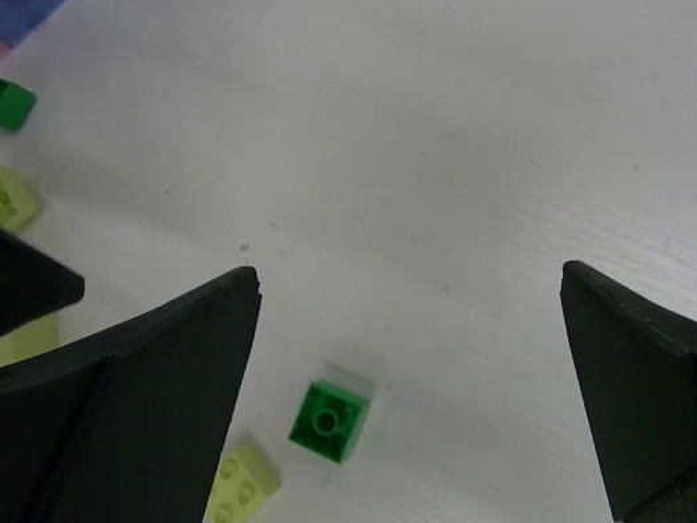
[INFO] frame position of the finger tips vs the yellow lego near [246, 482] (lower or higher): higher
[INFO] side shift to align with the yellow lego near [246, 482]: 0.091 metres left
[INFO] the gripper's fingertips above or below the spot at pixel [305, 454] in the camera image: above
